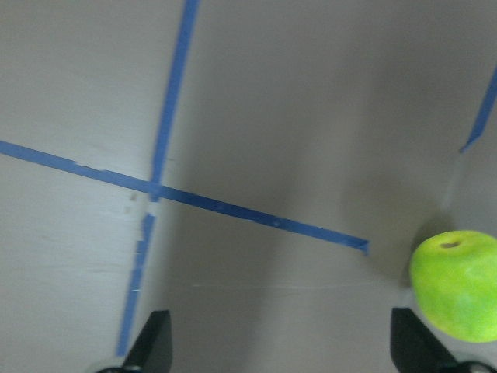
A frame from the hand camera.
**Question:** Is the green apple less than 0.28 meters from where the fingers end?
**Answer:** Yes.

